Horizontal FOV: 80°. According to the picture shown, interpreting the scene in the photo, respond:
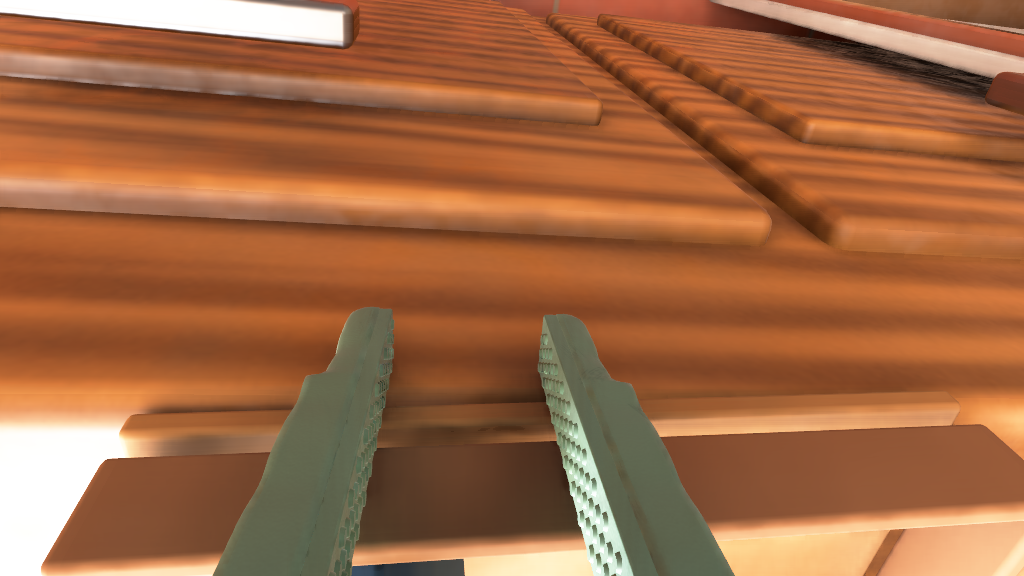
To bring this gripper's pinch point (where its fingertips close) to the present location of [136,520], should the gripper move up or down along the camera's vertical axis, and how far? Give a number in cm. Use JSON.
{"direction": "down", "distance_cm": 3.1}

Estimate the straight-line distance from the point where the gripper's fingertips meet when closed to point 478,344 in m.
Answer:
0.014

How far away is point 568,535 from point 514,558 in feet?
0.206

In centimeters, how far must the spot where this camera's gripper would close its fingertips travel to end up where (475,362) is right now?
0.9

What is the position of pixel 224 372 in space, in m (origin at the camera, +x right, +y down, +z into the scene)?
(-0.074, 0.022, 0.157)

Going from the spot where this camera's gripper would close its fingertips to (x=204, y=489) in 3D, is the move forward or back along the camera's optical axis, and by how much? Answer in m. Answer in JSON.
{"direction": "back", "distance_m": 0.040}

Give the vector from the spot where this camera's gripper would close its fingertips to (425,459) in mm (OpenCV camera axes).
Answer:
(-7, 25, -29)

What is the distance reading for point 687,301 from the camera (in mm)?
219

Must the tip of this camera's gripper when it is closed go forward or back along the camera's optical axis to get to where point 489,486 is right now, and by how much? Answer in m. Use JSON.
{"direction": "back", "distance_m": 0.034}

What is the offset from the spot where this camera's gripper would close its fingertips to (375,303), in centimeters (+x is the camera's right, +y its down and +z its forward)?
(-3.1, -0.9, 2.6)

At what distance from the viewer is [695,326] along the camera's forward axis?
0.670 ft

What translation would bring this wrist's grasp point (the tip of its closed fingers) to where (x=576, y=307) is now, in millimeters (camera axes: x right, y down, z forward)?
(34, -7, 39)

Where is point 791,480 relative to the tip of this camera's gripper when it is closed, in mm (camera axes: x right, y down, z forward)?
(77, 31, -26)

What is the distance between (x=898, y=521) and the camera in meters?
0.136

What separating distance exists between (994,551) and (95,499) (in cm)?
21.2

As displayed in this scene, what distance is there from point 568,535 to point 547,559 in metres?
0.065

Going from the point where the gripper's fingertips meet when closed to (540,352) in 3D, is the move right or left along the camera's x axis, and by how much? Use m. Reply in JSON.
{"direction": "right", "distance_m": 0.020}

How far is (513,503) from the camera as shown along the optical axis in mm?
130

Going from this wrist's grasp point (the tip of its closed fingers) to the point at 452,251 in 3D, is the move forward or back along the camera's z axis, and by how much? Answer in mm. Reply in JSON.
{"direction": "forward", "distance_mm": 63}

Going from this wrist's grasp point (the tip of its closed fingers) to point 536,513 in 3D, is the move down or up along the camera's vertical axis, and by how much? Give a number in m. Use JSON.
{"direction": "down", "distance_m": 0.033}
